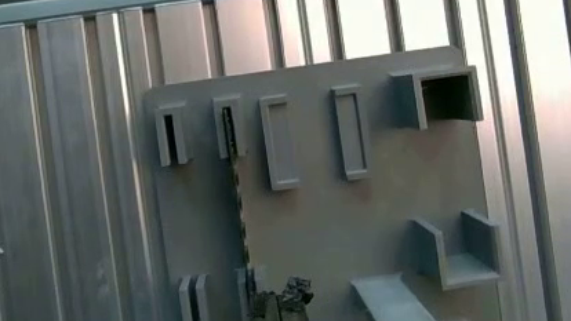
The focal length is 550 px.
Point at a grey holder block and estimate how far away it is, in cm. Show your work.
Position in the image: (435, 95)
Opposite edges: (395, 102), (477, 93)
Apparent size = sqrt((477 - 395)^2 + (102 - 93)^2) = 82 px
Real size: about 5.0 cm
Depth = focal length * real size / apparent size = 550 * 5.0 / 82 = 33.5 cm
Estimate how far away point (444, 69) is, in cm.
31.8
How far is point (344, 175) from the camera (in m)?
0.353
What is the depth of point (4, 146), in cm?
35.8
